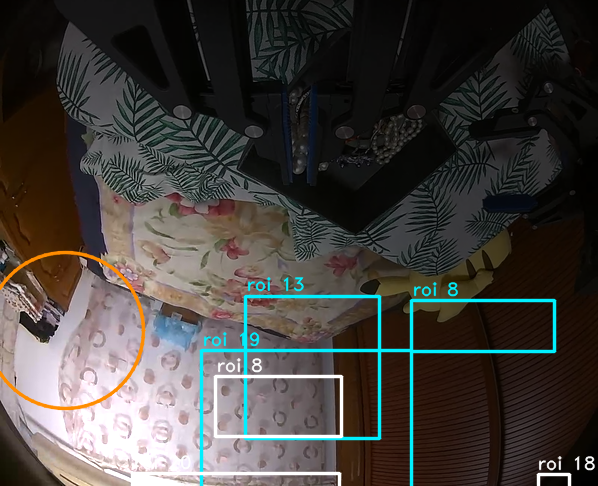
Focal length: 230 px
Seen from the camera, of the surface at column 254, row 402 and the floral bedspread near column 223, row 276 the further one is the surface at column 254, row 402.
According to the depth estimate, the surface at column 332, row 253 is 0.751 meters from the camera.
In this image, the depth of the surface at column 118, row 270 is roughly 0.888 meters.
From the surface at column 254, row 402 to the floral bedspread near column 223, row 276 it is 1.357 meters.
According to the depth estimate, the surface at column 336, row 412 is 1.706 meters from the camera.
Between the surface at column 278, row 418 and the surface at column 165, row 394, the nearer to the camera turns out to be the surface at column 165, row 394.
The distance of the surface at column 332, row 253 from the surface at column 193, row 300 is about 0.776 meters.
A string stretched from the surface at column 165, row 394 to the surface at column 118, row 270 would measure 1.084 meters.
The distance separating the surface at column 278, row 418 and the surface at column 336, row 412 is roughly 0.596 meters.
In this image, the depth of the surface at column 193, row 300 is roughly 1.062 meters.
